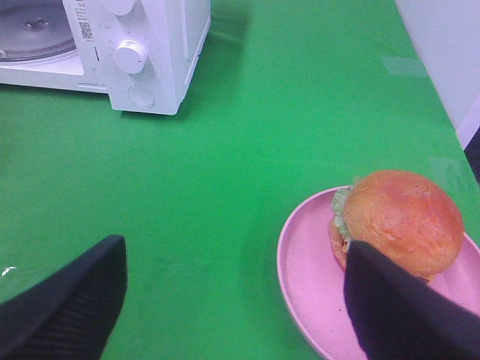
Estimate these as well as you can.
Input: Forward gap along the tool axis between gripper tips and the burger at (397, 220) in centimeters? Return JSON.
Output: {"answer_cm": 16.5}
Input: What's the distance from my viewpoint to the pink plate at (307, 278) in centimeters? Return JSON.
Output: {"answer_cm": 36.8}
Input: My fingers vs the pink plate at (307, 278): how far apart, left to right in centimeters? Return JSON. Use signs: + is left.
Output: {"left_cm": -7.0}
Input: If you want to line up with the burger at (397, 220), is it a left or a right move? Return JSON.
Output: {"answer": "right"}
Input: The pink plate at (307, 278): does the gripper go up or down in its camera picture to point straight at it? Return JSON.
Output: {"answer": "down"}
